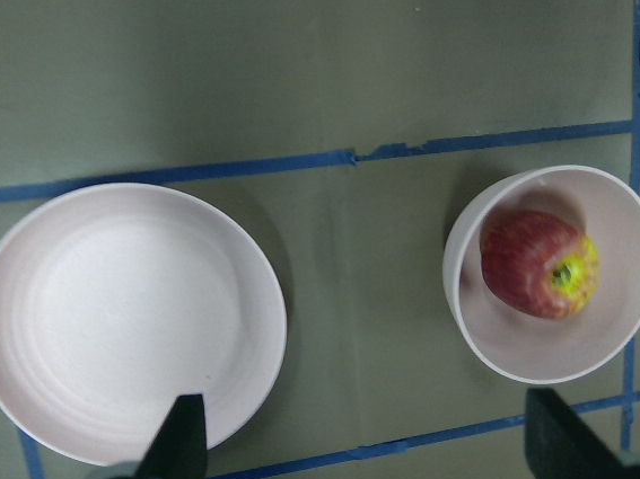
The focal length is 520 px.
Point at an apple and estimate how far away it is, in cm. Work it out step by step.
Location: (538, 263)
Endpoints: (538, 211), (538, 316)
Size in the image = 316 − 211 = 105 px
True size ≈ 7.4 cm
Depth = focal length × true size ÷ size in the image = 520 × 7.4 ÷ 105 = 36.6 cm
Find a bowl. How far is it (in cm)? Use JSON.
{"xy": [528, 349], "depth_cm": 38.0}
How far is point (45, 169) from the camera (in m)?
0.336
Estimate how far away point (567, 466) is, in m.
0.121
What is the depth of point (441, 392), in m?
0.421
